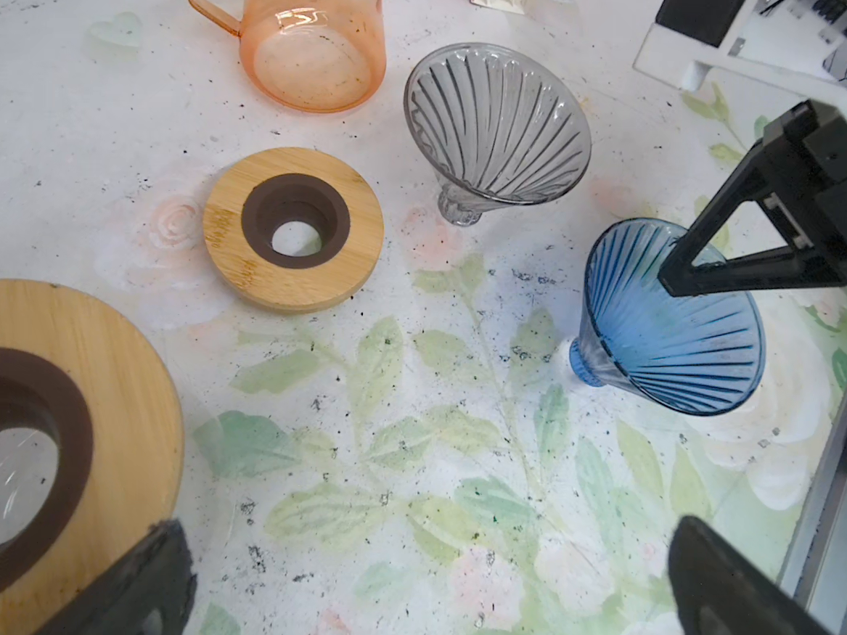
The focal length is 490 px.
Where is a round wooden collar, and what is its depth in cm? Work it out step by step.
Position in the image: (278, 186)
Edge pixels: (204, 230), (383, 230)
Apparent span = 383 - 204 = 179 px
Actual span ≈ 9.8 cm
Depth = focal length * actual span / apparent span = 490 * 9.8 / 179 = 26.8 cm
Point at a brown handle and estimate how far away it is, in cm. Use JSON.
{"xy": [210, 13], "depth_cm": 32.5}
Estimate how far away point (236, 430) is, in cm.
25.1
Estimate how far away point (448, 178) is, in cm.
24.9
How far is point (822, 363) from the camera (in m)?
0.363
